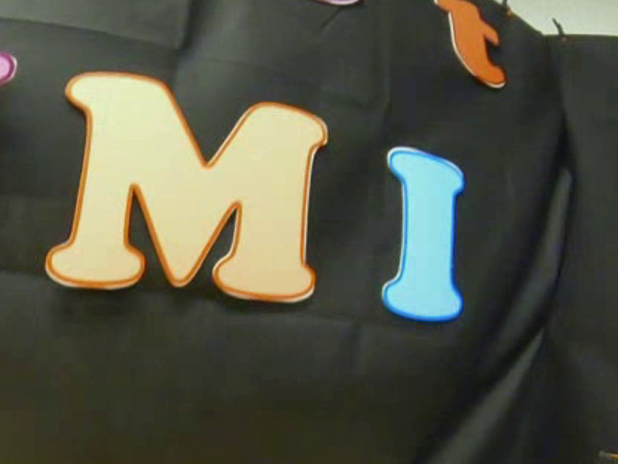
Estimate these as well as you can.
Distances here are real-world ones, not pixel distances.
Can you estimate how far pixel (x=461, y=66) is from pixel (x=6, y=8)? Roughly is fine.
73 centimetres
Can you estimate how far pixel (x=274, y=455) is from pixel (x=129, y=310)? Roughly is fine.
34 centimetres
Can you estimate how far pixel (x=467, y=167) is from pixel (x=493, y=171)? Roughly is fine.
8 centimetres
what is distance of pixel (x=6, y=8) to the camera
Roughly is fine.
45 centimetres
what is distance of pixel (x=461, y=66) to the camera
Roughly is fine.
82 centimetres
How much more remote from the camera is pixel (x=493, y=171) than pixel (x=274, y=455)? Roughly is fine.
20 centimetres
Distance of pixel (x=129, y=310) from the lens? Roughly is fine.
53 centimetres
